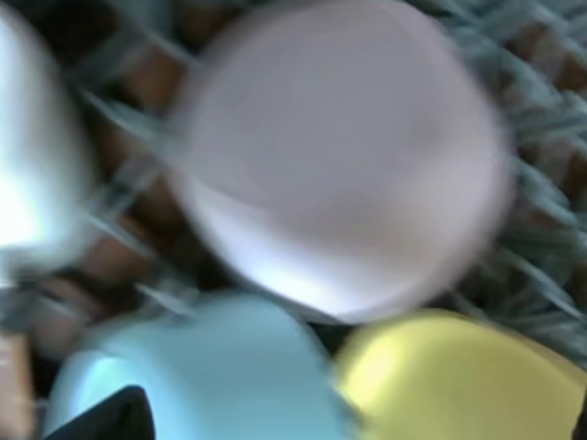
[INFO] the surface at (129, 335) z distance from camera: 17.3 centimeters
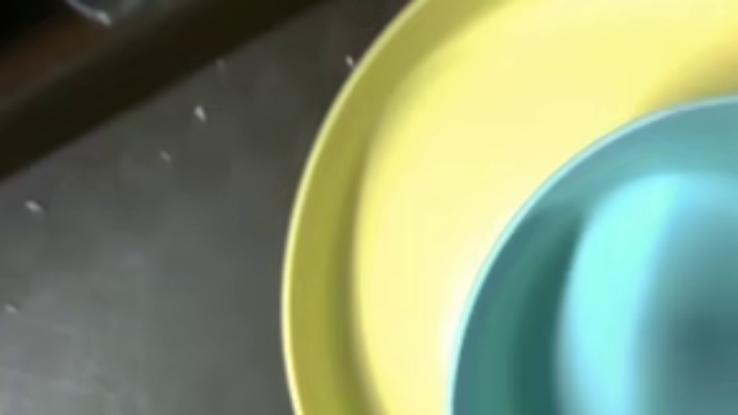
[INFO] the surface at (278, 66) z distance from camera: 20.3 centimeters
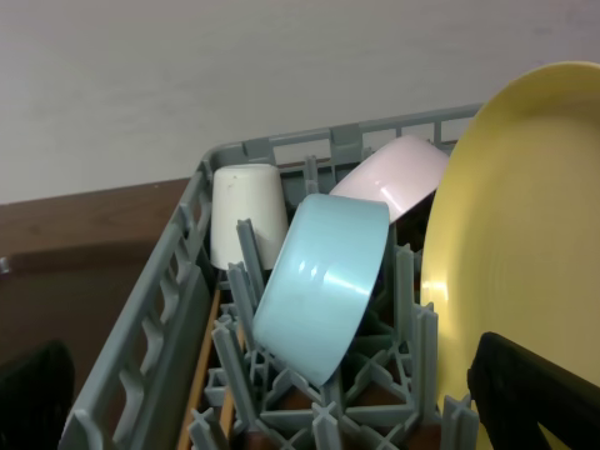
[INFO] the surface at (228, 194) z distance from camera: 33.1 centimeters
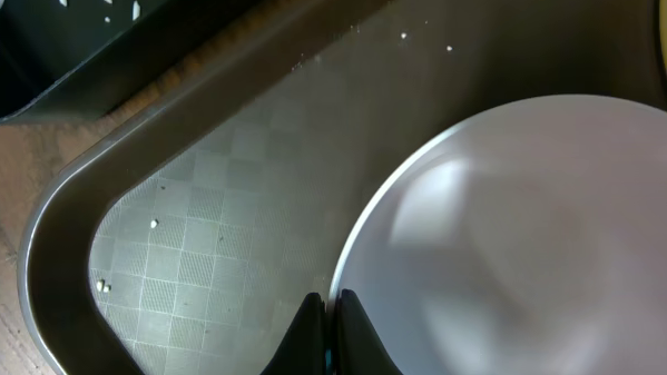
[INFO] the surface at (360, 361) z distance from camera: 6.0 centimeters
